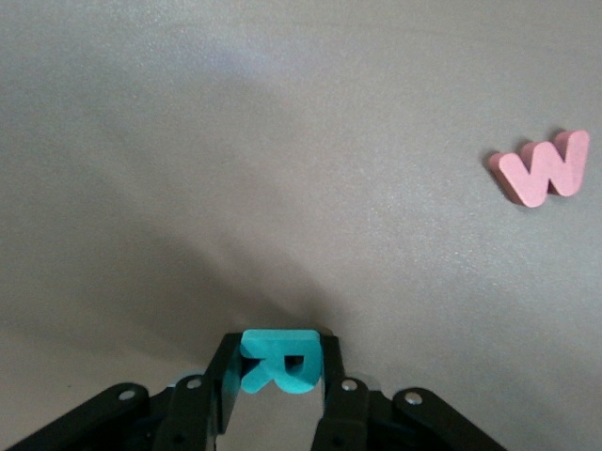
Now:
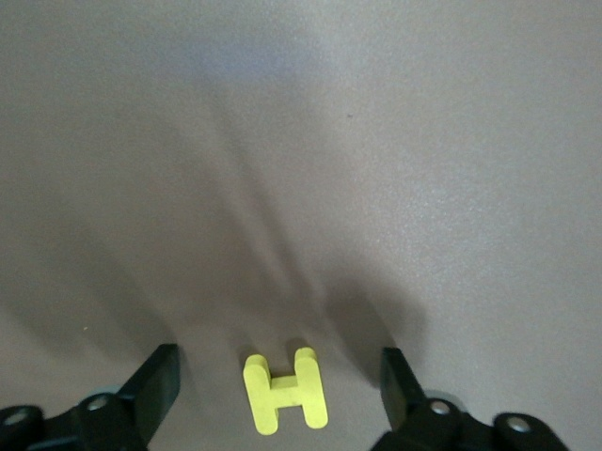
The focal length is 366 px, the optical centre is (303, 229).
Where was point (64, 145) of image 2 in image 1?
out of view
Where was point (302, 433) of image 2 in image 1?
out of view
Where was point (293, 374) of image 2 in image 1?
out of view
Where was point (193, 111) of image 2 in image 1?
out of view
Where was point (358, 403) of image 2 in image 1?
out of view
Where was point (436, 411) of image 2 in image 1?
on the gripper
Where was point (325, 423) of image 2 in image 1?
out of view
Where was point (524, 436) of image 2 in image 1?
on the gripper
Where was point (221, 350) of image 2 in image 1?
out of view
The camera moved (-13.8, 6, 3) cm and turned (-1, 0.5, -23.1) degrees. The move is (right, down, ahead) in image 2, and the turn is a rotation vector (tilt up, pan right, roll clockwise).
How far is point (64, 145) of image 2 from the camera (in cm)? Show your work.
Same point in image 1: out of view, so can't triangulate
Depth ≈ 13.1 cm
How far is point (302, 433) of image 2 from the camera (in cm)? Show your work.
Same point in image 1: out of view, so can't triangulate
Depth ≈ 15.4 cm
